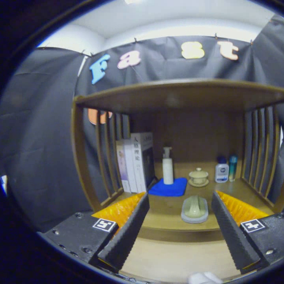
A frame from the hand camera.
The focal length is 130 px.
Operator: Looking at this photo, what's the depth of the countertop near [164, 219] (millimeters)?
Robot: About 302 mm from the camera.
Operator: From where this photo was taken, how far away is the white pump bottle near [167, 167] (millimeters)?
Robot: Its depth is about 525 mm.
Operator: How far is the white pump bottle near [167, 167] to the raised handle near [194, 209] (millimeters)?
Robot: Straight line: 262 mm.
